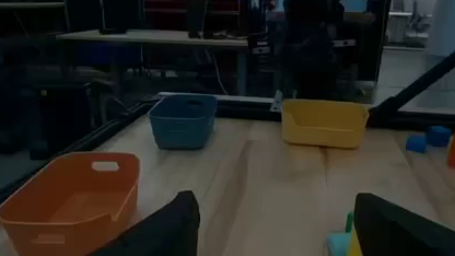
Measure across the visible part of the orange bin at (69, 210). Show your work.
Real size: about 15.7 cm
Edge pixels: (12, 242), (139, 165)
Apparent size = sqrt((139 - 12)^2 + (242 - 165)^2) = 149 px
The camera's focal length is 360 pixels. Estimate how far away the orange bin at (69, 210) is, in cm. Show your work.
Depth = focal length * real size / apparent size = 360 * 15.7 / 149 = 37.9 cm
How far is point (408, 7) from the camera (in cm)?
365.7
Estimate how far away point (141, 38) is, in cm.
259.5
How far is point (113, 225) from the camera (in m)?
0.342
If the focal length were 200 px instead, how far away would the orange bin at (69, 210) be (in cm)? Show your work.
Depth = focal length * real size / apparent size = 200 * 15.7 / 149 = 21.1 cm
